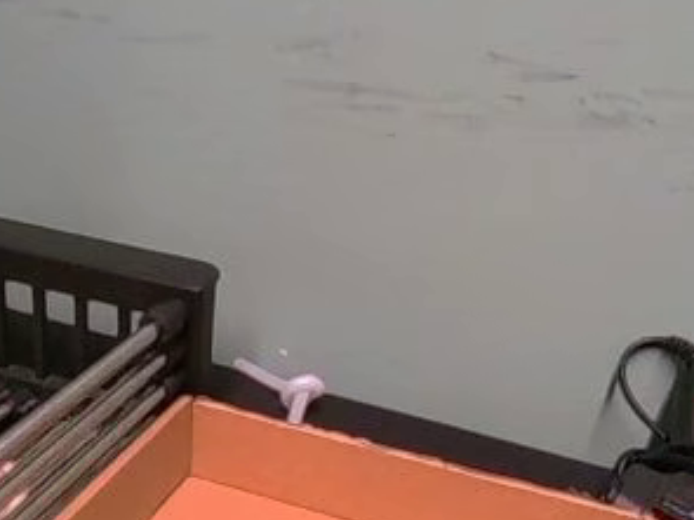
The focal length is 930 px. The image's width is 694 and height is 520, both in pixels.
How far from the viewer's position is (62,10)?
49.8cm

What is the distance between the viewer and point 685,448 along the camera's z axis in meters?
0.372

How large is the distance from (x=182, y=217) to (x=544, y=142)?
7.77 inches

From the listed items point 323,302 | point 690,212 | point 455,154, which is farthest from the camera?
point 323,302

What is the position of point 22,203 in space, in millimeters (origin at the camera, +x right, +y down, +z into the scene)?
(-191, -33, 544)

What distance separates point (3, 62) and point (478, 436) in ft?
1.083

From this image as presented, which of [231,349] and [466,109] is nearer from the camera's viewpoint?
[466,109]

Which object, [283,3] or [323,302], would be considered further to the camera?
[323,302]

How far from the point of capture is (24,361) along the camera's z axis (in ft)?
1.531

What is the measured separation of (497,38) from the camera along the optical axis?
0.423m

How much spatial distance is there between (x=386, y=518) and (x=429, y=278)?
5.24 inches

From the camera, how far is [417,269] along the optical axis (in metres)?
0.468

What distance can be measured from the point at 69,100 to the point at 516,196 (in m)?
0.248

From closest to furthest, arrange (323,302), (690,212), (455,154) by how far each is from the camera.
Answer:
(690,212) → (455,154) → (323,302)

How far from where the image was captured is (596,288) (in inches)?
17.28

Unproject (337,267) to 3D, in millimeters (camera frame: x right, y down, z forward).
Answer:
(-5, 4, 483)

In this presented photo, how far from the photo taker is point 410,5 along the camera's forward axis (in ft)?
1.419

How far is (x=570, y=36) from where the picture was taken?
0.413 metres

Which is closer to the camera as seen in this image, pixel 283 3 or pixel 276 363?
pixel 283 3

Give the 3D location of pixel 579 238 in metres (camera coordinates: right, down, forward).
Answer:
(0.107, -0.009, 0.435)

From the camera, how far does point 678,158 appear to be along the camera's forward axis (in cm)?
41.1

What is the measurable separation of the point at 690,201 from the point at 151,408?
0.817 ft

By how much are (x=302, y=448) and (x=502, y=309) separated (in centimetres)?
13.2
